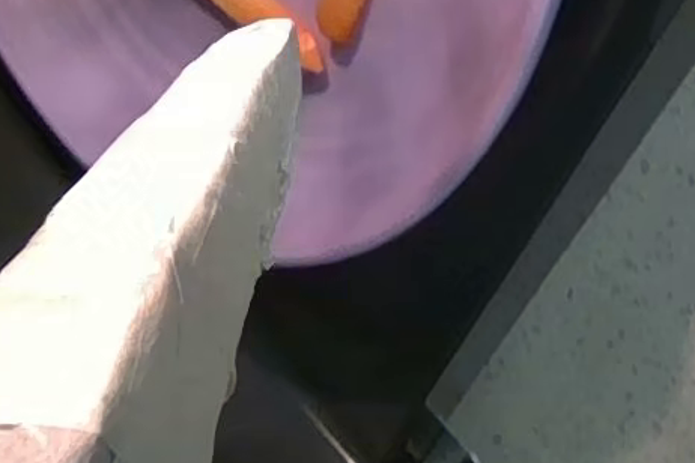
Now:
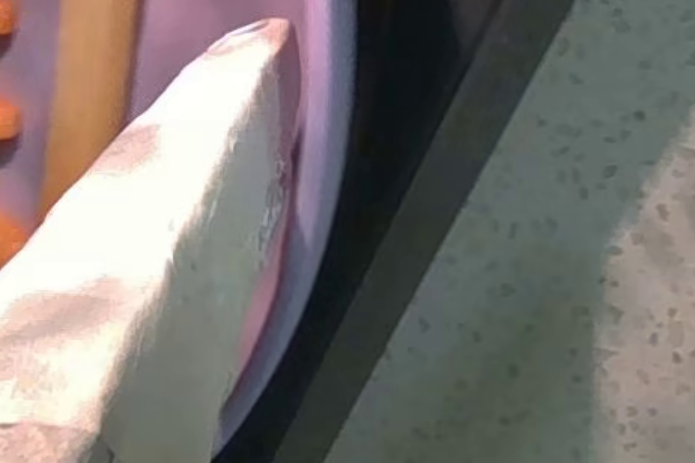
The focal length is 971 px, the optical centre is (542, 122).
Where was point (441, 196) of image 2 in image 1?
[690, 36]
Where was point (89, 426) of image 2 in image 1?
on the gripper
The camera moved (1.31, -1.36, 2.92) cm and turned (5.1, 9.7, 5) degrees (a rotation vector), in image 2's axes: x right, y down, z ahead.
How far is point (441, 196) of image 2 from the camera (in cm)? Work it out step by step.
In image 1: (690, 36)
Lens distortion: small
Corrected for the turn = (690, 36) rotated by (-5.1, -9.7, -5) degrees = (520, 118)
Shift in x = 520 - 441 = 79 px
Pixels from centre = 520 - 542 = -22 px
Depth = (focal length * move right - pixels from centre * move ahead) / shift = (971 * 1.31 - (-22) * 2.92) / 79 = (1272.01 - (-64.24)) / 79 = 1336.25 / 79 = 16.9 cm
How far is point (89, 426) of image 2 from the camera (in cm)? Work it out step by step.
In image 1: it moves with the camera, so can't triangulate
Depth by eye ~ 7.3 cm
